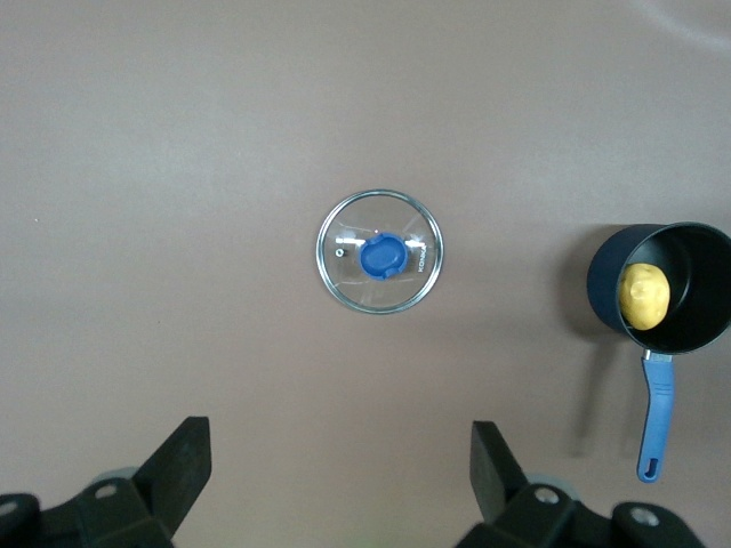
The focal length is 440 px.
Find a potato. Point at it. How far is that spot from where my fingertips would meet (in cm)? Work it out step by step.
Where the fingertips would meet: at (341, 446), depth ≈ 16.4 cm
Potato: at (643, 295), depth ≈ 56.1 cm
Forward = object depth − fingertip depth = 56.1 − 16.4 = 39.7 cm
Right of the fingertips ≈ 36.1 cm
Down from the fingertips ≈ -4.2 cm
Total distance = √(forward² + right² + down²) = √(39.7² + 36.1² + (-4.2)²) = 53.8 cm
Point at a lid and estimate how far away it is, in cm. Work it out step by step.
Location: (378, 251)
Edges: (316, 251), (442, 251)
Span in the image = 442 − 316 = 126 px
Real span ≈ 17.3 cm
Depth = focal length × real span ÷ span in the image = 440 × 17.3 ÷ 126 = 60.4 cm
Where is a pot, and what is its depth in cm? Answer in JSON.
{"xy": [692, 290], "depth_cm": 61.1}
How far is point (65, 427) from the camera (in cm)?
63.1
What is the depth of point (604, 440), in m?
0.671
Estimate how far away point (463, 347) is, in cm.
63.9
